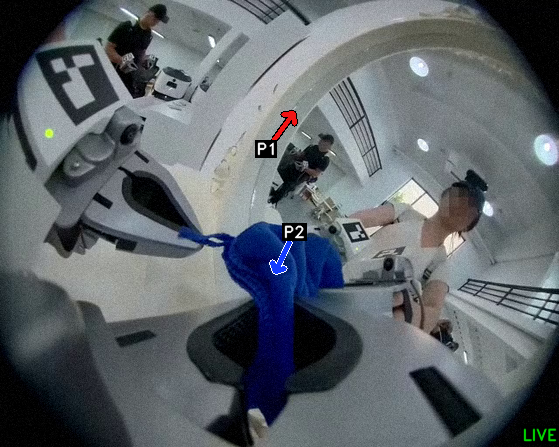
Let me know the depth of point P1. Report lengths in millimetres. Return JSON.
{"answer_mm": 197}
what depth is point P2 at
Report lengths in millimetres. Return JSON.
{"answer_mm": 70}
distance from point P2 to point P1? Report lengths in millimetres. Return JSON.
{"answer_mm": 264}
